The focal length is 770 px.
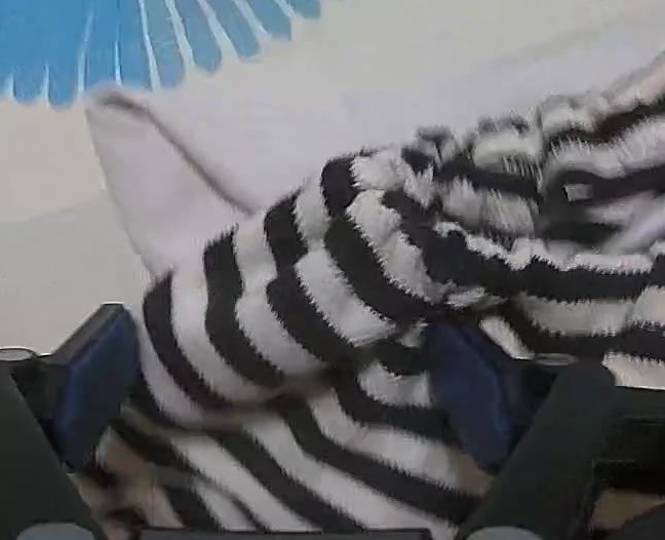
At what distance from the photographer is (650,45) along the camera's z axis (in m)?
0.271

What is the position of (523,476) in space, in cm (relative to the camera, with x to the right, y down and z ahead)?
(2.0, 2.2, 7.7)

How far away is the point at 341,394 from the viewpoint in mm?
177

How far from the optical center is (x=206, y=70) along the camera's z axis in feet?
0.877

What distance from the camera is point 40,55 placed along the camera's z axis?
0.885 feet

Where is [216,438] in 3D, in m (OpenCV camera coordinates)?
(-0.027, 0.041, 0.179)

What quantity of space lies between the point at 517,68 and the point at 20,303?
0.630 ft

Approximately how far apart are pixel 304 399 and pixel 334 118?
0.116 metres

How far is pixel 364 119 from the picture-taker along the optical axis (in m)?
0.258

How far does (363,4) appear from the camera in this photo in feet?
0.921

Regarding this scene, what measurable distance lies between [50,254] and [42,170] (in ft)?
0.106

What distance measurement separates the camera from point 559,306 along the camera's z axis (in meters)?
0.179

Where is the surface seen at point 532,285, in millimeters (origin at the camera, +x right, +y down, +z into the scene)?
(47, 5, 177)

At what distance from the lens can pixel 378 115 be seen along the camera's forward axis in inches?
10.20

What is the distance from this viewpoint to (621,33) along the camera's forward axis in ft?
0.896
